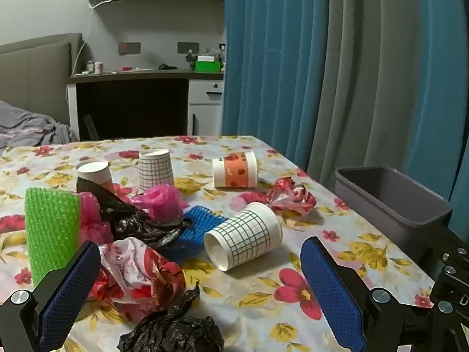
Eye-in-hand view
Q: How wide is the red-patterned paper cup at (236,170) where the fingers would close on it?
Options: 170 mm | 80 mm | 38 mm | 18 mm
A: 80 mm
Q: How far apart are the black plastic bag at (173,348) and the red-patterned paper cup at (236,170) in real space, point to point?
Options: 355 mm | 728 mm
A: 355 mm
Q: Range to the black plastic bag at (173,348)?
Options: 325 mm | 155 mm
A: 155 mm
